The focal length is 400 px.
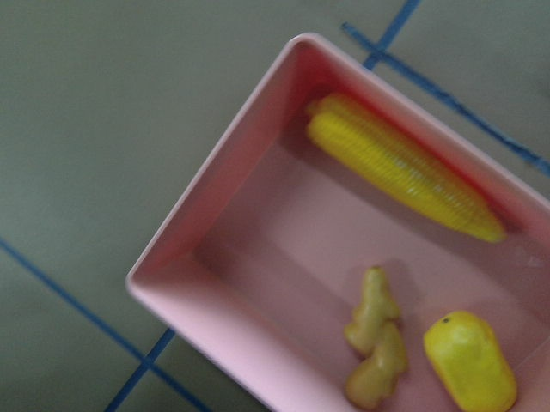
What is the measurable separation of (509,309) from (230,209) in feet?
0.879

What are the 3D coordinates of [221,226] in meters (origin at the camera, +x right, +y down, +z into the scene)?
(-0.053, 0.018, 0.394)

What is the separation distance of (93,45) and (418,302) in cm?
40.3

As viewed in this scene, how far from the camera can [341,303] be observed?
0.382 meters

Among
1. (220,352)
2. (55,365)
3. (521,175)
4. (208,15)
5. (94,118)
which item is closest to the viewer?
(220,352)

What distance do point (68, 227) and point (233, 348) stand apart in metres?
0.239

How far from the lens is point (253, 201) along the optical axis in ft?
1.261

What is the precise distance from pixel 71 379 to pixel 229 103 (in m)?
0.361

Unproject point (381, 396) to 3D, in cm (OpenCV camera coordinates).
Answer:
(9.7, 17.1, 36.2)

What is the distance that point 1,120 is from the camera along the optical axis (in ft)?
1.410

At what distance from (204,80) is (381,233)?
0.724ft

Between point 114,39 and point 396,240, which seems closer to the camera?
point 396,240

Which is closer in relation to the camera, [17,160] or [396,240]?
[396,240]

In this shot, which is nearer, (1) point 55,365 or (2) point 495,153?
(2) point 495,153

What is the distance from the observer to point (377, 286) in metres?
0.354

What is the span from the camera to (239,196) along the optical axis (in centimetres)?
38.7

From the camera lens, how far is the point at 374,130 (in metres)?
0.307

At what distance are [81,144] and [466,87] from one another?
37.4 cm

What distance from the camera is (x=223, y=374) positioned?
1.374ft

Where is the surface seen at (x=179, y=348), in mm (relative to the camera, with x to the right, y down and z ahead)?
(-102, 150, 425)

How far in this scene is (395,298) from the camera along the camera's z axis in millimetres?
371

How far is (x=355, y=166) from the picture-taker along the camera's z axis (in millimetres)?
324

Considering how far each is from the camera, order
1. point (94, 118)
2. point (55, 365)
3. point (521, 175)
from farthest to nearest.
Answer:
1. point (55, 365)
2. point (94, 118)
3. point (521, 175)
